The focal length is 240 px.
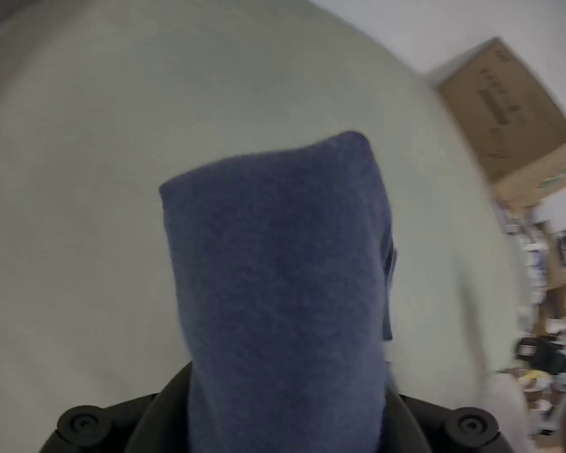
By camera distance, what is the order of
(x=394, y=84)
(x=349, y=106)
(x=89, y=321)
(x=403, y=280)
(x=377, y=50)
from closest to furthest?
(x=89, y=321) < (x=403, y=280) < (x=349, y=106) < (x=394, y=84) < (x=377, y=50)

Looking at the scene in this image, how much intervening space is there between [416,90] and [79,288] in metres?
1.024

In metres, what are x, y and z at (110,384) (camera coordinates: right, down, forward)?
(-0.116, 0.106, 0.109)

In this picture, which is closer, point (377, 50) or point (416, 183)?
point (416, 183)

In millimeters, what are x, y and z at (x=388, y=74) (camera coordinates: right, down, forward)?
(329, -474, 598)

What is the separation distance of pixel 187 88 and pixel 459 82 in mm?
1282

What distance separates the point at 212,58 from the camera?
0.850 ft

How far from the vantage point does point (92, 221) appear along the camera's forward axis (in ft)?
0.460

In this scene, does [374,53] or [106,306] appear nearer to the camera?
[106,306]

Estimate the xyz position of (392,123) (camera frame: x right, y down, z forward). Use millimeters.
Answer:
(221, -208, 420)

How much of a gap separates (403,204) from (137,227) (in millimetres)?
330

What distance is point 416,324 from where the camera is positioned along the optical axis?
0.247 m

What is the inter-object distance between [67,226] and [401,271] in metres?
0.338

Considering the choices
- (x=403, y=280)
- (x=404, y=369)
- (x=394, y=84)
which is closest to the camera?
(x=404, y=369)

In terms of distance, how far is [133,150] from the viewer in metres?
0.172

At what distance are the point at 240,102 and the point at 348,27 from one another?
2.696ft

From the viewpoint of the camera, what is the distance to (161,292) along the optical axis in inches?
5.85

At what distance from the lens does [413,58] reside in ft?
2.605

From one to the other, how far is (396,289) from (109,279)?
278 mm

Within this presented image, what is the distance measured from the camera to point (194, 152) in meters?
0.199

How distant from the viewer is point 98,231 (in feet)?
0.461

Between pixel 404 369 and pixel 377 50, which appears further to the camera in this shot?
pixel 377 50

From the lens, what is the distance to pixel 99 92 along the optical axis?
0.171m
